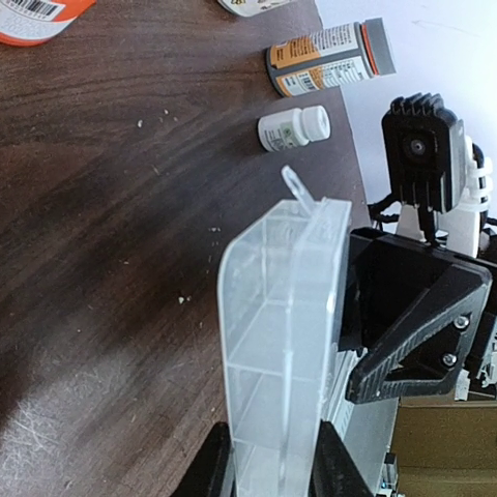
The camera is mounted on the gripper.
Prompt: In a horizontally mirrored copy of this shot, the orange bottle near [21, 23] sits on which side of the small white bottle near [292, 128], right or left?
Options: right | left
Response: right

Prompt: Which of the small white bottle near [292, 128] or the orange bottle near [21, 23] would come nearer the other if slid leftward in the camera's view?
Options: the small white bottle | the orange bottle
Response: the small white bottle

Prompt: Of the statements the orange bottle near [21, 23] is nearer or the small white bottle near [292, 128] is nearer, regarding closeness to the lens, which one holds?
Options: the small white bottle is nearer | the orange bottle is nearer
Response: the orange bottle is nearer

